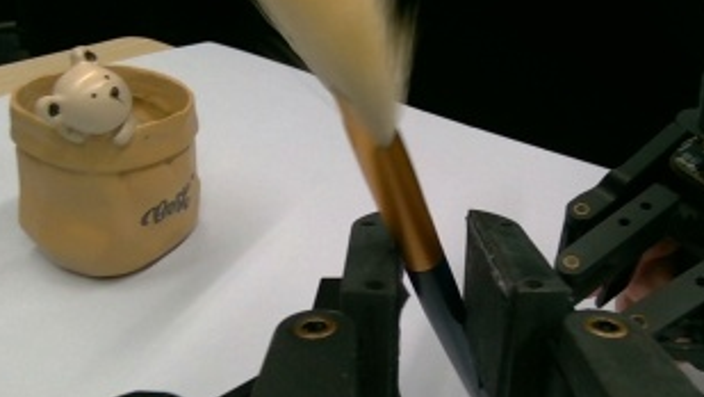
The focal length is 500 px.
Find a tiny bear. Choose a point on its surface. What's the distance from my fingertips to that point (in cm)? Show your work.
Where the fingertips would meet: at (441, 286), depth ~ 11.4 cm
Tiny bear: at (87, 108), depth ~ 18.6 cm
Forward = object depth - fingertip depth = 18.6 - 11.4 = 7.2 cm
Right of the fingertips ~ -12.8 cm
Down from the fingertips ~ -6.3 cm
Total distance = sqrt(forward**2 + right**2 + down**2) = sqrt(7.2**2 + (-12.8)**2 + (-6.3)**2) = 16.0 cm
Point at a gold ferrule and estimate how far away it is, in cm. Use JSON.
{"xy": [390, 179], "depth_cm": 8.9}
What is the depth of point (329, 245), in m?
0.300
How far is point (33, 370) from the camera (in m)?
0.197
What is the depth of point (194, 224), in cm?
27.7
